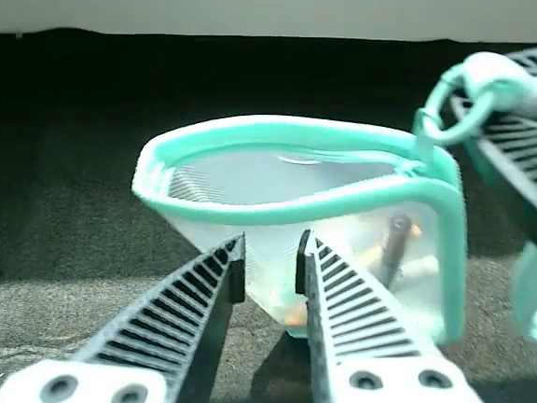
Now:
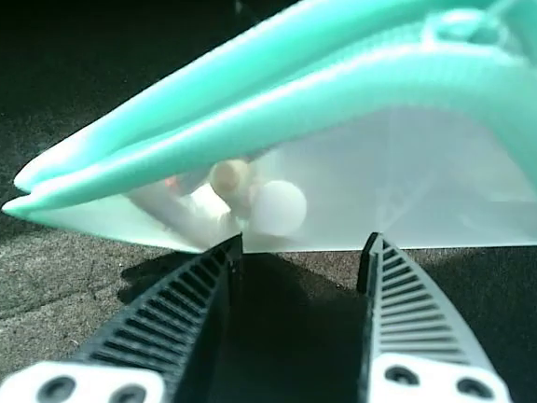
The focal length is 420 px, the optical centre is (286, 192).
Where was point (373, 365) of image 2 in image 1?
on the gripper
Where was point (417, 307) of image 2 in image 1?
on the gripper
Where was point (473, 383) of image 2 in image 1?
on the gripper
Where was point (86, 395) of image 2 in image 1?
on the gripper
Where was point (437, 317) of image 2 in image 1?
on the gripper
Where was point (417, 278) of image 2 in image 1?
on the gripper
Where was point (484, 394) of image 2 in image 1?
on the gripper
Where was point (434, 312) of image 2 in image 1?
on the gripper
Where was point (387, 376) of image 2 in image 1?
on the gripper
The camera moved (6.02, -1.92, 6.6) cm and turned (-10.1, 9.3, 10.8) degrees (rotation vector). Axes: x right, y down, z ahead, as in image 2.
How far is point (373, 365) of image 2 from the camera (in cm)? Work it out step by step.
Match in image 1: it moves with the camera, so can't triangulate
Estimated depth ≈ 7.8 cm
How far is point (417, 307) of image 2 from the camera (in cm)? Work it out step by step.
Match in image 1: it moves with the camera, so can't triangulate
Estimated depth ≈ 9.6 cm
